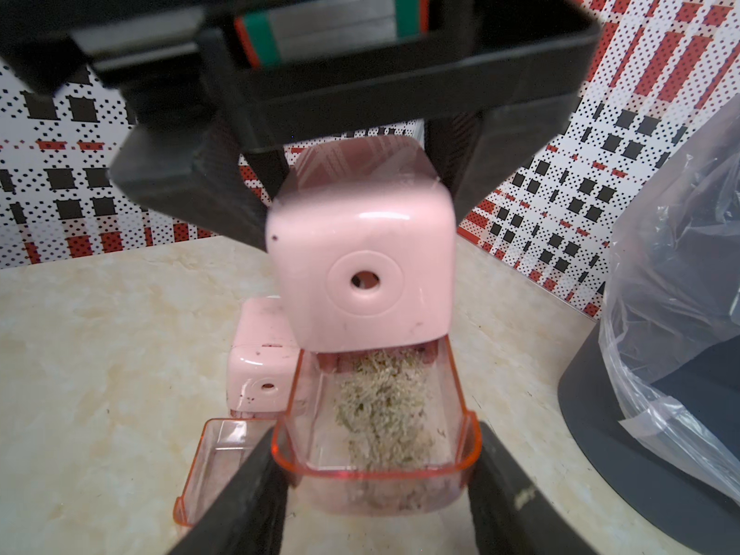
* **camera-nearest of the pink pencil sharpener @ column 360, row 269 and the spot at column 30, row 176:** The pink pencil sharpener @ column 360, row 269.
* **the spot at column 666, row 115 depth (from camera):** 17.2 inches.
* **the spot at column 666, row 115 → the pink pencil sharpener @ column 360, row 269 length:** 23.5 inches.
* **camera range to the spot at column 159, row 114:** 2.8 inches.
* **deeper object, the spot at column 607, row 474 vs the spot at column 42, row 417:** The spot at column 607, row 474.
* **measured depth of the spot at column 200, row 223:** 3.3 inches.
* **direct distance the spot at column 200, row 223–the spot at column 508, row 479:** 3.8 inches.
